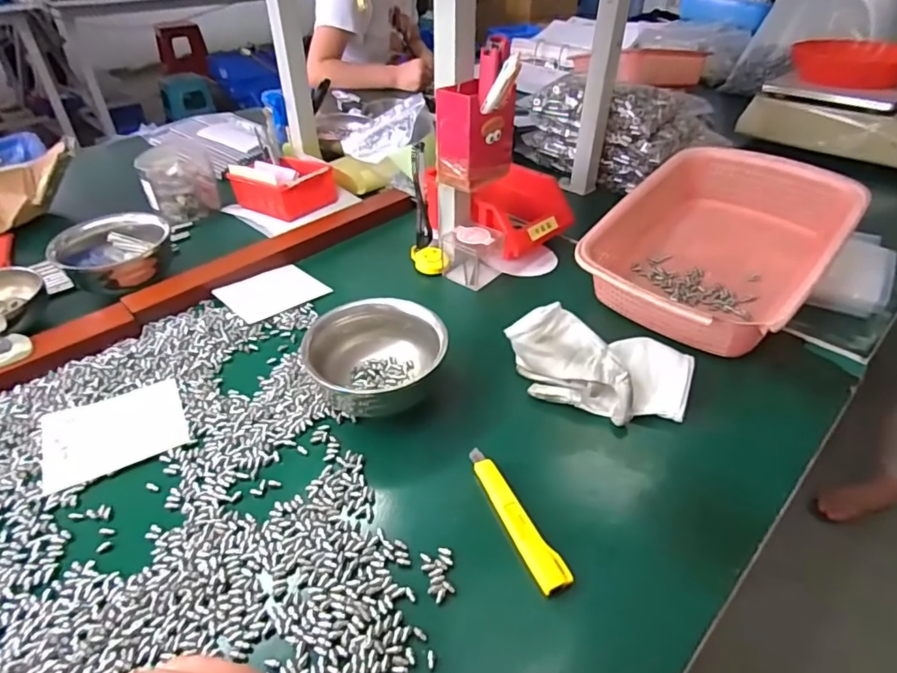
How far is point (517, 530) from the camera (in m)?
0.396
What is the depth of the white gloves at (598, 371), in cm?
49.3
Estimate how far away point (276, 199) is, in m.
0.749
